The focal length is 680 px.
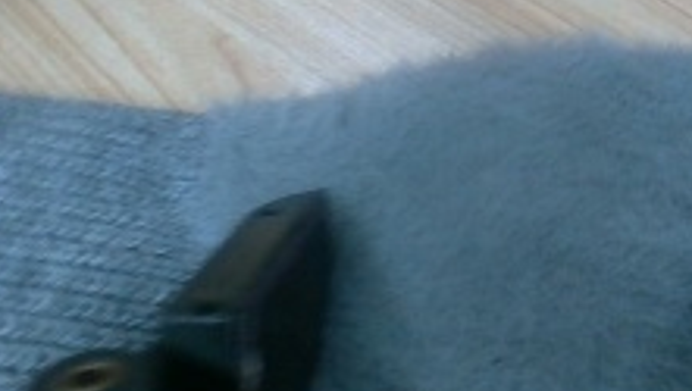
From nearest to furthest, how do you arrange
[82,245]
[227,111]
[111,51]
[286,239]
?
[286,239] → [82,245] → [227,111] → [111,51]

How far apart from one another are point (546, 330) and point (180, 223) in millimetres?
58

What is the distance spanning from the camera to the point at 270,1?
154 millimetres

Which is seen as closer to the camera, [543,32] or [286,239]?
[286,239]

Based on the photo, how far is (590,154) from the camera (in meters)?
0.107

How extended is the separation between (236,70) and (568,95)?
69 mm

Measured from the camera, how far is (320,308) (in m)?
0.095

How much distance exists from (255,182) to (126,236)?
0.020 metres

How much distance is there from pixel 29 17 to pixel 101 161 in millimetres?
61

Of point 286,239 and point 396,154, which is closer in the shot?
point 286,239

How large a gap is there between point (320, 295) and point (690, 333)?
51mm

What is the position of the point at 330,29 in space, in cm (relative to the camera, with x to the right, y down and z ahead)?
(-0.3, -3.5, 14.9)

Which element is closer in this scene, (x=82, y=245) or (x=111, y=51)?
(x=82, y=245)

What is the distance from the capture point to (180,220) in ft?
0.362

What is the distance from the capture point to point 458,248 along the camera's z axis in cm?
10.0

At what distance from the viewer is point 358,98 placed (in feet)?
0.404

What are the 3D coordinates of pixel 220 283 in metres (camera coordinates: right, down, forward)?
(-0.013, 0.010, 0.078)

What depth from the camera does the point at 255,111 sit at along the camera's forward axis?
126 millimetres

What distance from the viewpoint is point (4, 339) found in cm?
10.2

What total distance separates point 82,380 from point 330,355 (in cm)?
3.4

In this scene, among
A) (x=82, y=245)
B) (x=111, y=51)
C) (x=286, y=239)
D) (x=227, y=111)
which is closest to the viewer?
(x=286, y=239)

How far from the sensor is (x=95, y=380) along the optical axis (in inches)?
2.78

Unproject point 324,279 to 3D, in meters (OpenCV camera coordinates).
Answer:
(-0.003, 0.012, 0.097)
